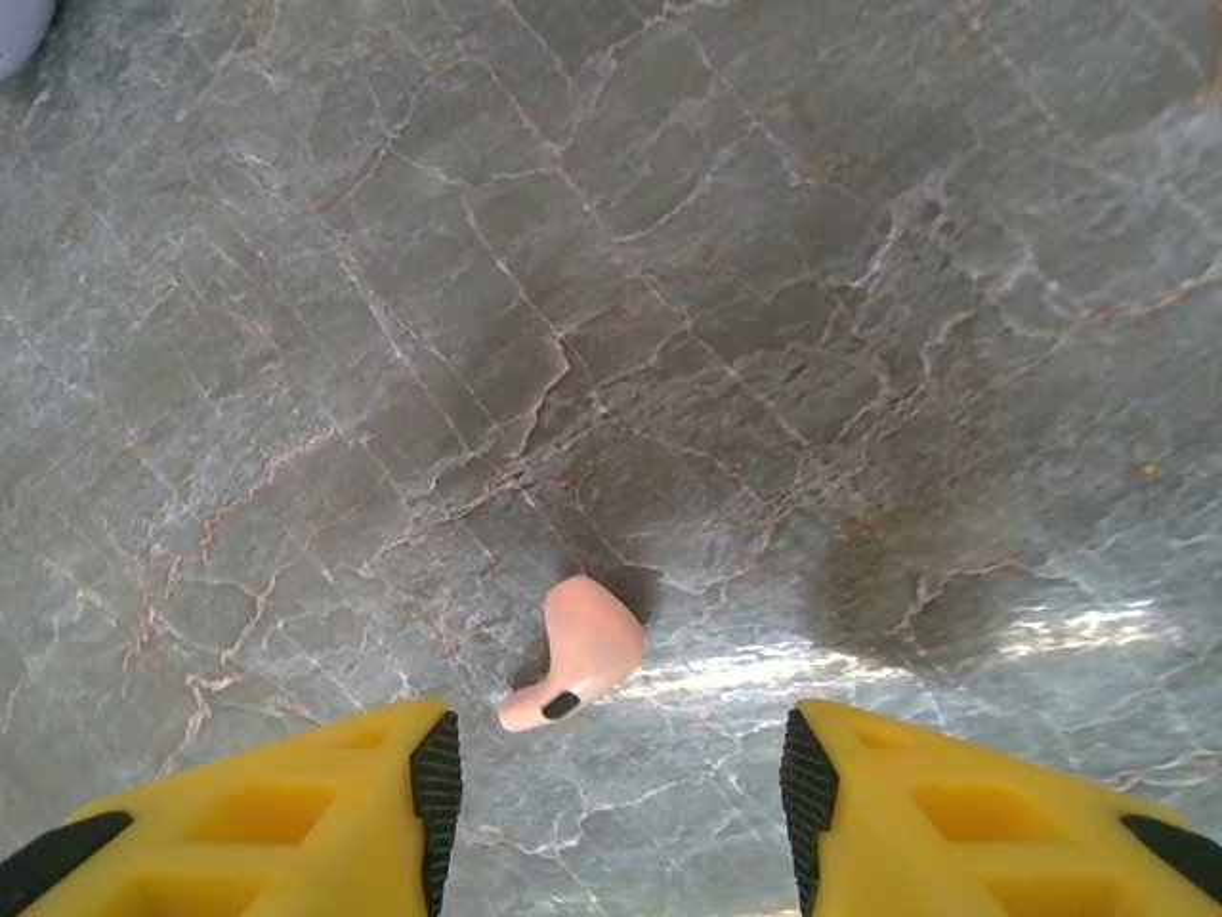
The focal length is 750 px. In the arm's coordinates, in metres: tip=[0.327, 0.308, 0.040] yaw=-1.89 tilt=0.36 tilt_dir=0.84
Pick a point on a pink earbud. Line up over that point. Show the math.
Pink earbud: at (596, 639)
Spot straight below the gripper: (666, 644)
Gap right in the image ≈ -0.009 m
Gap up in the image ≈ 0.002 m
Image right, in the arm's axes = (cos(yaw), sin(yaw)) = (cos(-1.89), sin(-1.89)) = (-0.314, -0.949)
Image up, in the arm's axes = (-sin(yaw), cos(yaw)) = (0.949, -0.314)
Move = gap right × image right + gap up × image up = -0.009 × (-0.314, -0.949) + 0.002 × (0.949, -0.314) = (0.005, 0.008) m
New position = tip + move = (0.327, 0.308) + (0.005, 0.008) = (0.332, 0.316) m
Distance to move = √(0.005² + 0.008²) = 0.009 m
Lined up before the move (within 0.02 m)? 0.009 < 0.02, so yes
